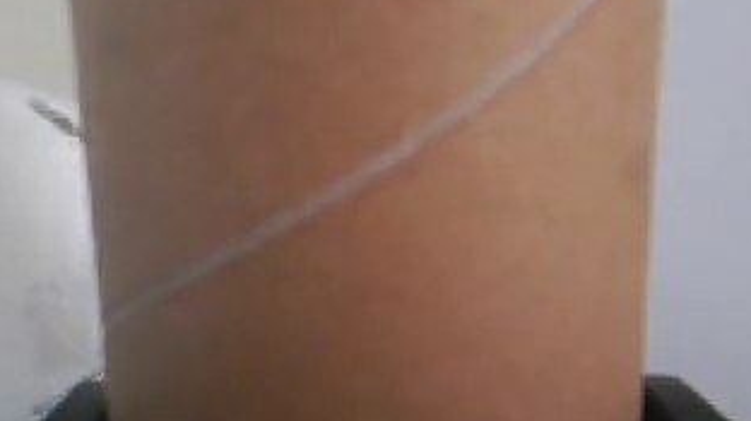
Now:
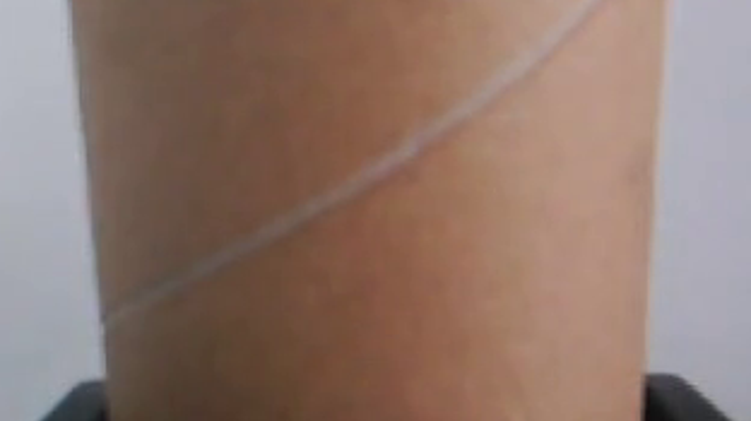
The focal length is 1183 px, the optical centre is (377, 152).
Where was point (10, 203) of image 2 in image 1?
hidden
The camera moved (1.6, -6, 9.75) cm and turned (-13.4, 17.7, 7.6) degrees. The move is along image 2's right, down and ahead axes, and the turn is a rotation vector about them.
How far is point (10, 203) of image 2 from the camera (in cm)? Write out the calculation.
Match in image 1: hidden, so can't triangulate
Depth ≈ 21.1 cm
